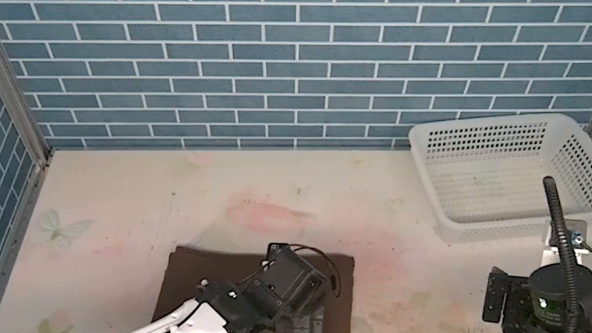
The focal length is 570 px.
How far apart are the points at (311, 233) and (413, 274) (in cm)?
20.7
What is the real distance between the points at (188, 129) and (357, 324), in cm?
55.5
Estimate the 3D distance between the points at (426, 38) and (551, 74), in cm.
27.6
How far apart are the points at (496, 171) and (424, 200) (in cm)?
26.2
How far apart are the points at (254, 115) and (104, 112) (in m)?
0.314
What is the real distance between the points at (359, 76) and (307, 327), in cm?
55.4
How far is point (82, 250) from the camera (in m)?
1.076
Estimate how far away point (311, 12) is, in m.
1.019
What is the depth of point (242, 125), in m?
1.224
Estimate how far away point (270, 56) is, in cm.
109.1
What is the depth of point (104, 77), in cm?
112.2
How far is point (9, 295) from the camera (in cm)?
101.9
